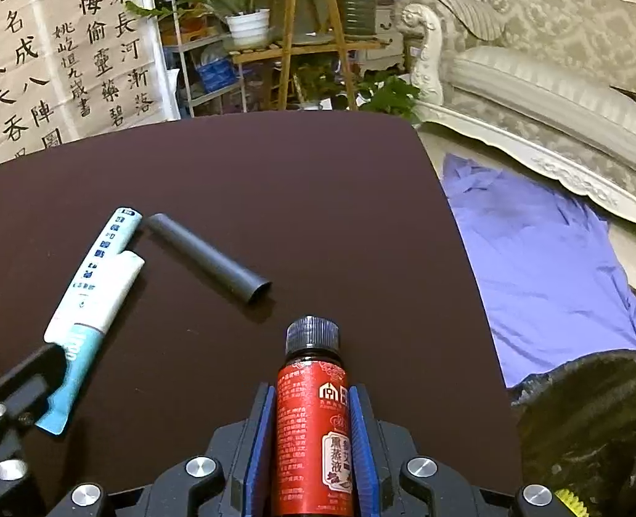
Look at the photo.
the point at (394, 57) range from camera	2.41 metres
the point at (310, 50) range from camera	1.19 metres
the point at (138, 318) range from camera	0.16 metres
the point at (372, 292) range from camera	0.16 metres
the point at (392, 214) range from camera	0.21 metres
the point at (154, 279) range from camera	0.17 metres
